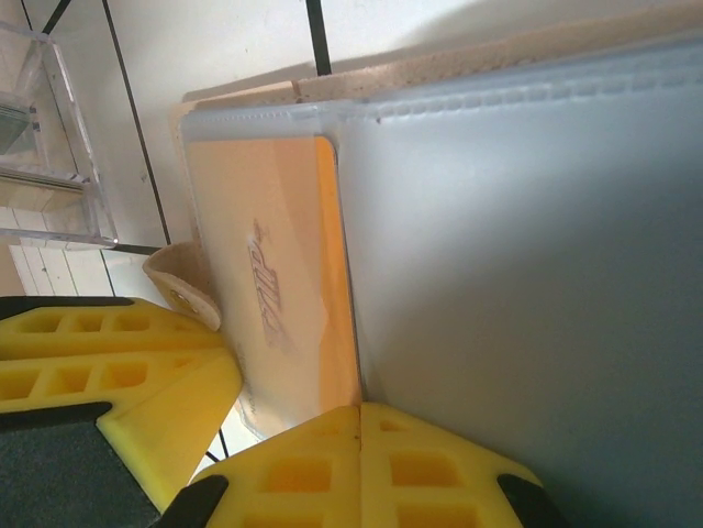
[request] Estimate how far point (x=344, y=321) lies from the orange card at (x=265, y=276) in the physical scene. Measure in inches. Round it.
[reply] 1 inch
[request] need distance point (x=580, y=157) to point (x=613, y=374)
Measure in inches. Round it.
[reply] 1 inch
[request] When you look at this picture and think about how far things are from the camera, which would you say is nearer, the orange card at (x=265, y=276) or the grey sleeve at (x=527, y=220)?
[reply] The grey sleeve
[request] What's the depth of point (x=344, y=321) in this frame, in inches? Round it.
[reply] 3 inches
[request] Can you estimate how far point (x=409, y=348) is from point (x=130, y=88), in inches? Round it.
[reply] 5 inches
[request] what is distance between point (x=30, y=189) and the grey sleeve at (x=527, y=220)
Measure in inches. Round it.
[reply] 9 inches
